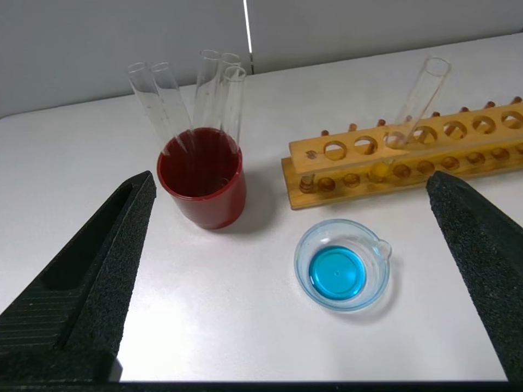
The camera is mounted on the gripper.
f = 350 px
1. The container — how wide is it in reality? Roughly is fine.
~0.10 m
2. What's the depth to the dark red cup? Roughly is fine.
~0.40 m
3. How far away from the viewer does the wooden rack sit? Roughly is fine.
~0.33 m
